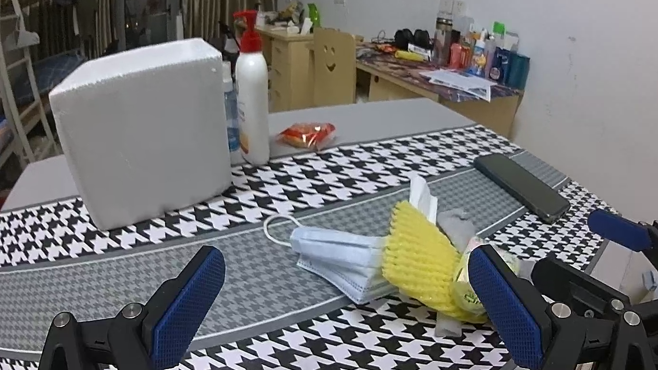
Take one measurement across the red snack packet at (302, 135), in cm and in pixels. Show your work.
True span ≈ 8.0 cm
Endpoints: (279, 134), (332, 137)
Apparent span = √((332 - 279)² + (137 - 134)²) = 53 px
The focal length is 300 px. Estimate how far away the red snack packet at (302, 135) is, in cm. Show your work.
Depth = focal length · true span / apparent span = 300 · 8.0 / 53 = 45.3 cm
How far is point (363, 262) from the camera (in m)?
0.19
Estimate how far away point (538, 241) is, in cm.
28.5
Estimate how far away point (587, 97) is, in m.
0.81
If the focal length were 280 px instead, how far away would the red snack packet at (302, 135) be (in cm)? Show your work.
Depth = focal length · true span / apparent span = 280 · 8.0 / 53 = 42.3 cm
